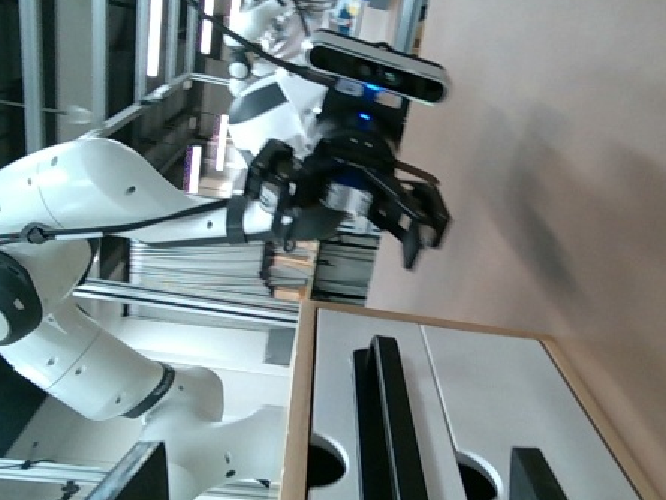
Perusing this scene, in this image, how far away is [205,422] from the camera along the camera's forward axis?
864 mm

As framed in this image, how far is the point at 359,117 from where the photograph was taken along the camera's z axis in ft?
1.55

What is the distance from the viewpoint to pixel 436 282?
85.6 cm

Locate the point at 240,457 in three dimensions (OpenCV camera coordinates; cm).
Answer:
(-13.1, 29.6, 84.0)

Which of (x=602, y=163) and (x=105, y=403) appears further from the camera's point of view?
(x=105, y=403)

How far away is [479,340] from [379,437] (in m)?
0.17

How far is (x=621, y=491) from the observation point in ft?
0.98

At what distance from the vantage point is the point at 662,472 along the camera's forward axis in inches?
11.90

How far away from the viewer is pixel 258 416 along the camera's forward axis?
0.88 meters

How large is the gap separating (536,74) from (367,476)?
45.5cm

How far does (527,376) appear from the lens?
39.6 cm

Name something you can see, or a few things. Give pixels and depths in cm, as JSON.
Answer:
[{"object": "handle", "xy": [394, 484], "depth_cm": 24.1}]

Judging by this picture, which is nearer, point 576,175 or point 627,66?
point 627,66

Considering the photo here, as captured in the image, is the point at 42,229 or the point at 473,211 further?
the point at 473,211

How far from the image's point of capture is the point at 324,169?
479 mm

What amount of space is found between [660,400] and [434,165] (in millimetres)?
696

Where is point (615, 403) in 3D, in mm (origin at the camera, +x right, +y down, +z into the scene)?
(181, 99, 357)

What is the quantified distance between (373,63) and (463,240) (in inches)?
13.82
